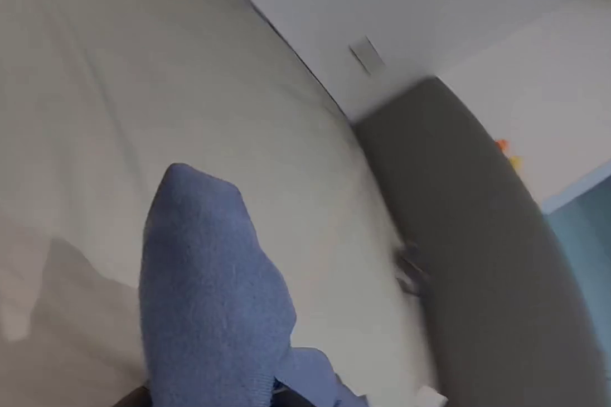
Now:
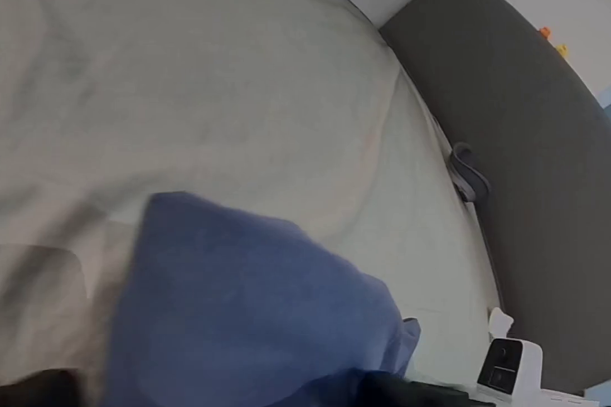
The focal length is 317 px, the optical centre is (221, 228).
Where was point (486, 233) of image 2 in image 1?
[425, 319]
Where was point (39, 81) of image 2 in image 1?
[111, 191]
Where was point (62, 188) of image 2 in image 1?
[129, 274]
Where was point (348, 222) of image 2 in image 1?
[300, 309]
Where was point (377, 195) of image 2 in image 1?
[324, 289]
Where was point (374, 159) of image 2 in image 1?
[327, 260]
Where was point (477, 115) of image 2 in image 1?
[429, 214]
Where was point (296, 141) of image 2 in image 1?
[270, 248]
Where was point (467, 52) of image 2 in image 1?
[428, 157]
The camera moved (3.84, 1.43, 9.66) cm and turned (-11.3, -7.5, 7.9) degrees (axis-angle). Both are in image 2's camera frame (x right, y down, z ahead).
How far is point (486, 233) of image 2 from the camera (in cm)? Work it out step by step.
In image 1: (425, 319)
Lens distortion: too large to triangulate
Depth by eye ≈ 64.3 cm
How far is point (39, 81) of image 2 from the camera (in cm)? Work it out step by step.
In image 1: (111, 191)
Lens distortion: too large to triangulate
Depth by eye ≈ 14.4 cm
